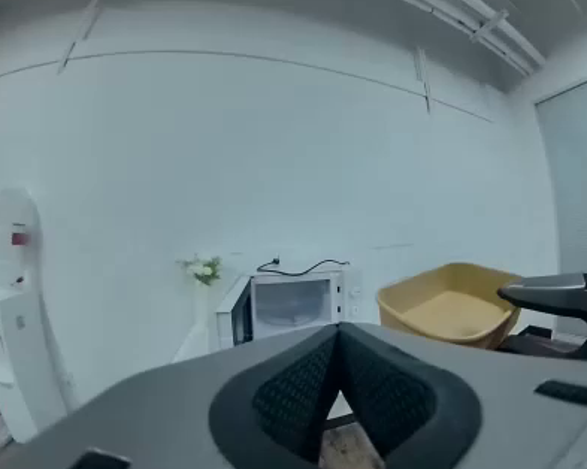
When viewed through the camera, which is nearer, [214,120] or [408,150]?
[214,120]

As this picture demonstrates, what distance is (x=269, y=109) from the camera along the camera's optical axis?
123.3 centimetres

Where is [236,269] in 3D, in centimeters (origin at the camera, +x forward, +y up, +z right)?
(118.8, -18.2, -29.4)

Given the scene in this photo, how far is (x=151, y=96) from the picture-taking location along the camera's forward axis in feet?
3.67

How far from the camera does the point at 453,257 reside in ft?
4.62

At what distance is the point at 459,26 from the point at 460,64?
58.4 cm

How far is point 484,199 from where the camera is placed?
4.963 ft

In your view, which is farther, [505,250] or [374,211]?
[505,250]

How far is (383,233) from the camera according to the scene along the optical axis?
131.4 cm

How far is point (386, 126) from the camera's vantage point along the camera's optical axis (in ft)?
4.45

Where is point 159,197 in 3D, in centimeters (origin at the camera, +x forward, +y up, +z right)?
(112.9, 17.3, -70.7)

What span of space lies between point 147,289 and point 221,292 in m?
0.39

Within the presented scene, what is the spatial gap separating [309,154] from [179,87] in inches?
35.00

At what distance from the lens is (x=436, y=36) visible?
151.9 centimetres

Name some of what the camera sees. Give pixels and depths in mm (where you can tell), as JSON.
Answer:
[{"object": "container", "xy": [454, 305]}, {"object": "microwave", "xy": [289, 305], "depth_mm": 959}]

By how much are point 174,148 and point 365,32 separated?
1.74 meters

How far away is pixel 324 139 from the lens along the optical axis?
128.0 centimetres

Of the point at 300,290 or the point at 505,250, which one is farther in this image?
the point at 505,250
